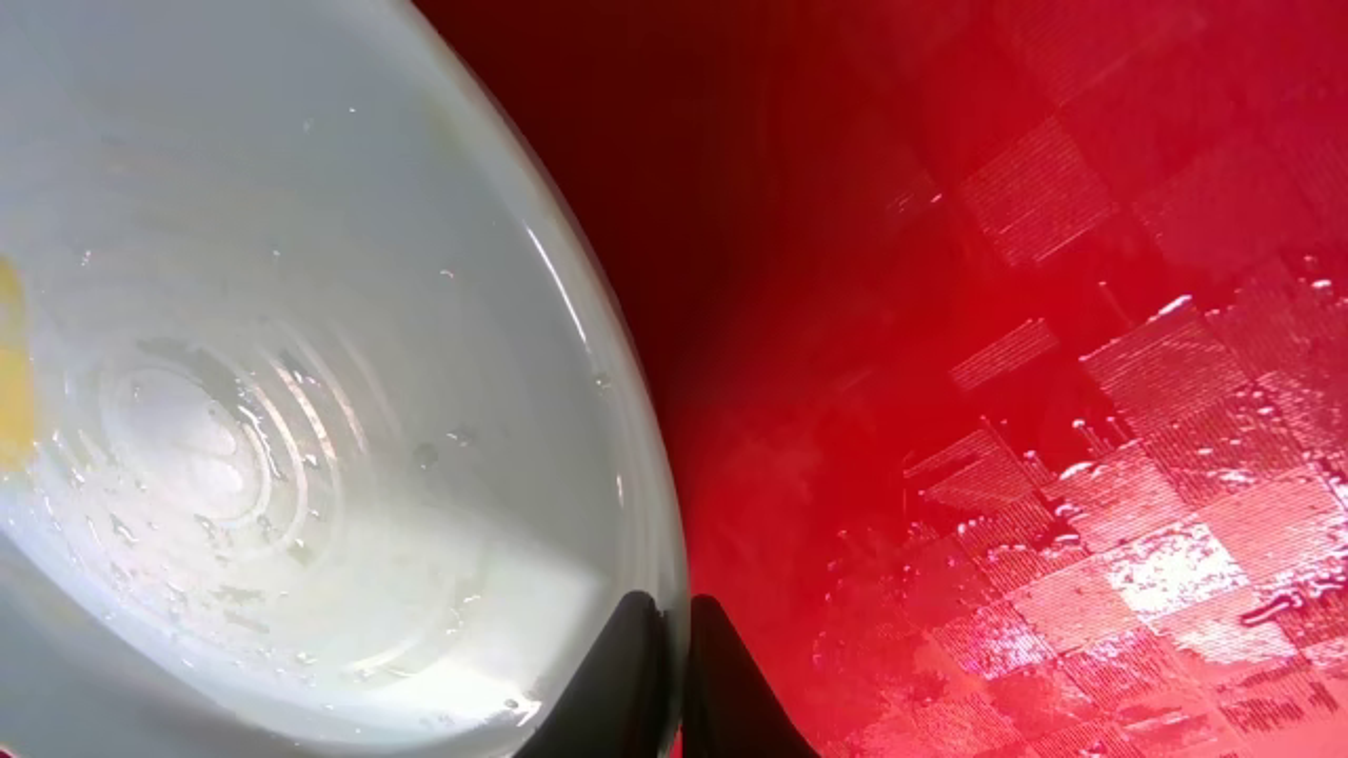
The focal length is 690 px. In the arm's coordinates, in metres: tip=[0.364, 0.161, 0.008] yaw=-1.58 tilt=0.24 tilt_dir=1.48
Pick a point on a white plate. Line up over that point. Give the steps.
White plate: pixel (340, 514)
Going straight down, the gripper lands at: (684, 576)
Gap right in the picture ≈ -0.058 m
Gap up in the picture ≈ 0.003 m
Picture right, in the arm's axes = (cos(yaw), sin(yaw)) = (cos(-1.58), sin(-1.58)) = (-0.009, -1.000)
Picture up, in the arm's axes = (-sin(yaw), cos(yaw)) = (1.000, -0.009)
Move = gap right × picture right + gap up × picture up = -0.058 × (-0.009, -1.000) + 0.003 × (1.000, -0.009) = (0.004, 0.058) m
New position = tip + move = (0.364, 0.161) + (0.004, 0.058) = (0.368, 0.219) m
Distance to move = √(0.004² + 0.058²) = 0.058 m
Already lined up (within 0.02 m)? 0.058 ≥ 0.02, so no
